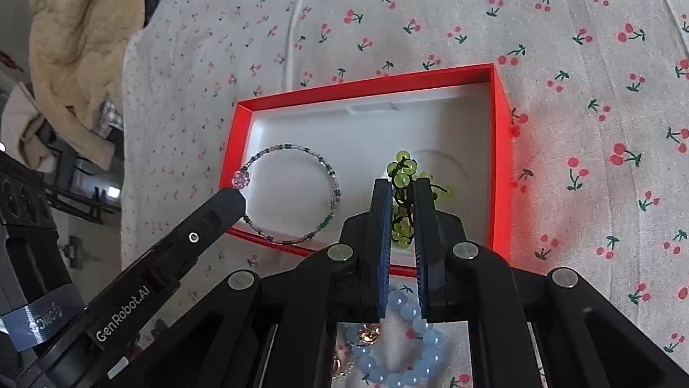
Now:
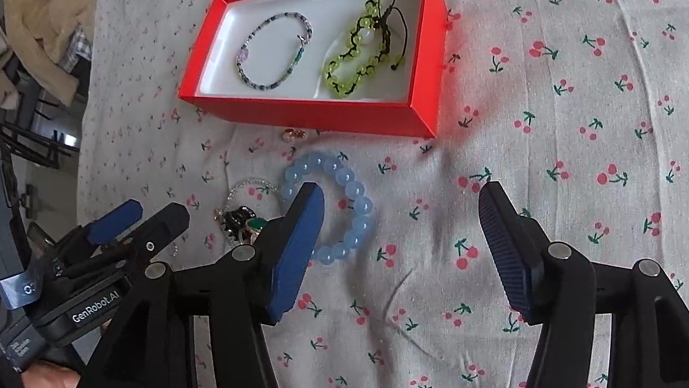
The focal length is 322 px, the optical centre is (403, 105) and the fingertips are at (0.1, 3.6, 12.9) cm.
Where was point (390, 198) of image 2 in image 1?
[461, 331]
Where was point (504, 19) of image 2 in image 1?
[579, 118]
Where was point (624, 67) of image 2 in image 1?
out of view
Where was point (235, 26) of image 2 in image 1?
[265, 138]
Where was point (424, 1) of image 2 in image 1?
[495, 125]
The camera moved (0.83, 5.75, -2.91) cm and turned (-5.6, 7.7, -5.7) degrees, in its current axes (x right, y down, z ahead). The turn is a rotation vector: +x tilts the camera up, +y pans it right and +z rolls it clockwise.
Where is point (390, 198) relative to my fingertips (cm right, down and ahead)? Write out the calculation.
In image 1: (461, 331)
Lens distortion: too large to triangulate
Estimated depth ≈ 18.8 cm
Right of the camera = (x - centre x) * depth / focal length = (390 - 403) * 18.8 / 322 = -0.8 cm
Down from the camera = (y - centre y) * depth / focal length = (198 - 105) * 18.8 / 322 = 5.4 cm
From the fingertips = (right, down, depth) - fingertips = (-0.8, 5.4, 18.8) - (0.1, 3.6, 12.9) = (-0.9, 1.8, 5.9) cm
Between the fingers? no
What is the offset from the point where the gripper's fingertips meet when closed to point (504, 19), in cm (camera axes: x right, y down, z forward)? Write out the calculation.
In image 1: (579, 118)
Lens distortion: too large to triangulate
Estimated depth ≈ 20.3 cm
Right of the camera ≈ 6.7 cm
Down from the camera ≈ -5.8 cm
From the fingertips = (right, down, depth) - fingertips = (6.7, -5.8, 20.3) - (0.1, 3.6, 12.9) = (6.6, -9.4, 7.4) cm
Between the fingers? no
